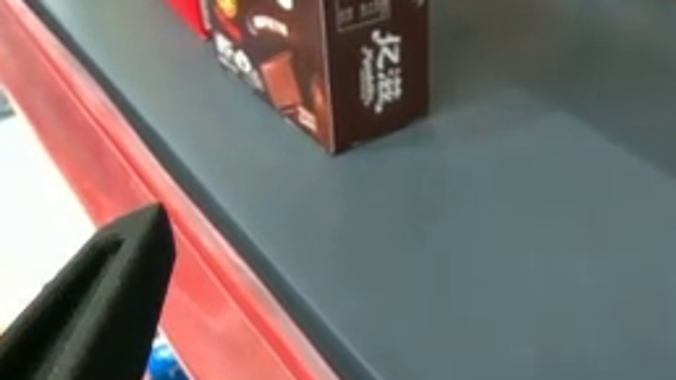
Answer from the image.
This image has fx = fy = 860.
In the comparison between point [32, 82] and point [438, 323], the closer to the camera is point [438, 323].
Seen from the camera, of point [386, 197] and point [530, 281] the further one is point [386, 197].
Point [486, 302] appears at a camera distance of 26 centimeters.
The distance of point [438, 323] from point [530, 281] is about 3 centimeters.
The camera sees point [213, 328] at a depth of 29 centimeters.
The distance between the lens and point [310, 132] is 33 centimeters.
